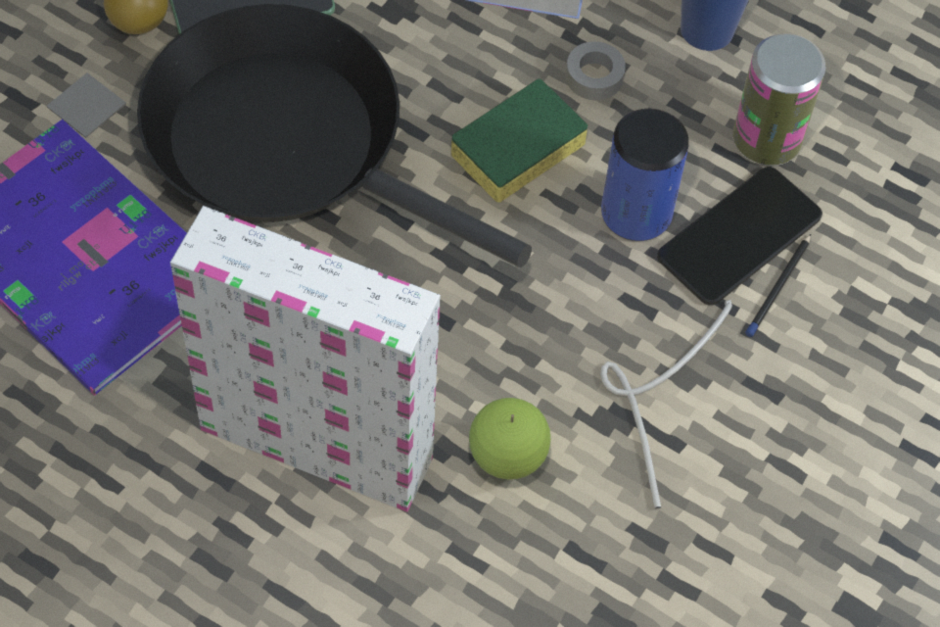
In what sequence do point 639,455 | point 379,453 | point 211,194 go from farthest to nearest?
point 211,194, point 639,455, point 379,453

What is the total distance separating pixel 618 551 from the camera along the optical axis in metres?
1.654

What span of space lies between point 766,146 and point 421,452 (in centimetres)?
45.8

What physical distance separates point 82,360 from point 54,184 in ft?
0.610

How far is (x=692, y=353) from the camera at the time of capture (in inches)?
68.72

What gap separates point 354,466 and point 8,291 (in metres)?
0.363

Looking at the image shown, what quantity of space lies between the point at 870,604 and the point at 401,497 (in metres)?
0.398

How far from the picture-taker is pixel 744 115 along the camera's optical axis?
71.48 inches

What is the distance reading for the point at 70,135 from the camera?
6.003 ft

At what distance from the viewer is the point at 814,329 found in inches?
69.61

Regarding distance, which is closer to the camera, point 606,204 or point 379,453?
point 379,453

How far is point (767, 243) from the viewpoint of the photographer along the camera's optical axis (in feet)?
5.912

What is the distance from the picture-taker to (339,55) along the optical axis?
1878 mm

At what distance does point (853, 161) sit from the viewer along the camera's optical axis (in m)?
1.861

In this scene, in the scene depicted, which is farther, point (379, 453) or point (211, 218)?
point (379, 453)

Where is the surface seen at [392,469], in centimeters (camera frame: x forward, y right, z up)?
(160.5, -6.3, -12.7)

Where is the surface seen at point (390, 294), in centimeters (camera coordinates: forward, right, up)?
(144.9, -5.8, 1.4)
